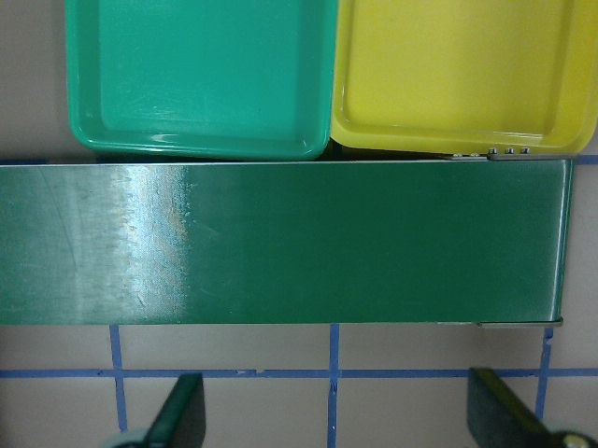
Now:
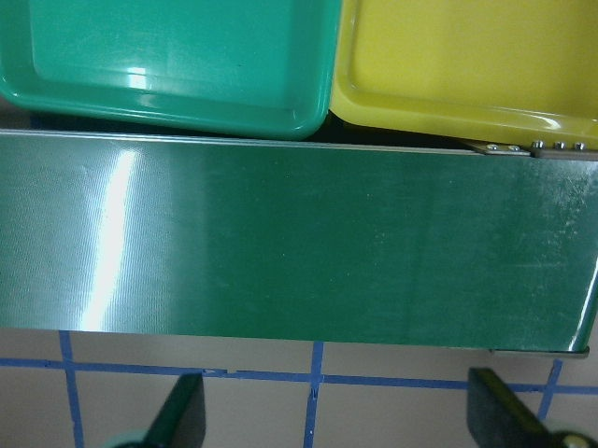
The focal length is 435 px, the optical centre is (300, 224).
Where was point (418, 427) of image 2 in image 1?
[430, 418]
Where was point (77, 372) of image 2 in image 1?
[125, 379]
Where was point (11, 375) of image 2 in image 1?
[67, 386]
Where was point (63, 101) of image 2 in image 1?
[125, 143]
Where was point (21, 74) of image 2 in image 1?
[93, 125]
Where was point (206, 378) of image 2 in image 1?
[238, 379]
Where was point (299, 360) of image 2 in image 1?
[319, 357]
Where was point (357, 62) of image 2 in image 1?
[349, 102]
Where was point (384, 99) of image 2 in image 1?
[373, 128]
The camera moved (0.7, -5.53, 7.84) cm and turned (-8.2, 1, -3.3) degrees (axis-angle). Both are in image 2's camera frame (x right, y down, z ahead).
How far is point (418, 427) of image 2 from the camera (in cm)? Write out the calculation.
Match in image 1: (430, 418)
Lens distortion: small
Without the rotation = (430, 418) rotated by (8.2, -1, 3.3) degrees = (406, 353)
Parallax in y = 353 - 427 = -74 px
Pixels from centre = 353 - 224 = 129 px
Depth = (focal length × move down - pixels from centre × move ahead) / parallax = (435 × (-5.53) - 129 × 7.84) / (-74) = (-2405.55 - 1011.36) / (-74) = -3416.91 / (-74) = 46.2 cm
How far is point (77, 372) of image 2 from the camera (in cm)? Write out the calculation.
Match in image 1: (125, 379)
Lens distortion: small
Without the rotation = (125, 379) rotated by (8.2, -1, 3.3) degrees = (116, 303)
Parallax in y = 303 - 372 = -69 px
Pixels from centre = 303 - 224 = 79 px
Depth = (focal length × move down - pixels from centre × move ahead) / parallax = (435 × (-5.53) - 79 × 7.84) / (-69) = (-2405.55 - 619.36) / (-69) = -3024.91 / (-69) = 43.8 cm
